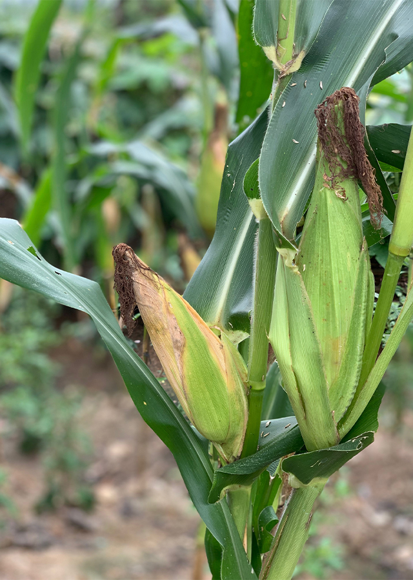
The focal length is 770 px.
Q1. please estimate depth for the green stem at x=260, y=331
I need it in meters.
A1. 0.541 meters

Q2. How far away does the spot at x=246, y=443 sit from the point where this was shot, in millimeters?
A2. 553 millimeters

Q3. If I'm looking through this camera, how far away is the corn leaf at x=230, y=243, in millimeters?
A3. 608 millimeters

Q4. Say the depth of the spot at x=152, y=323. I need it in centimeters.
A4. 52.8 centimeters

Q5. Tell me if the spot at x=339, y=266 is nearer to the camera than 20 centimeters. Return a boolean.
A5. false

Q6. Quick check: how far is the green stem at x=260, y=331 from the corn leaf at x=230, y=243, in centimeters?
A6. 9.6 centimeters

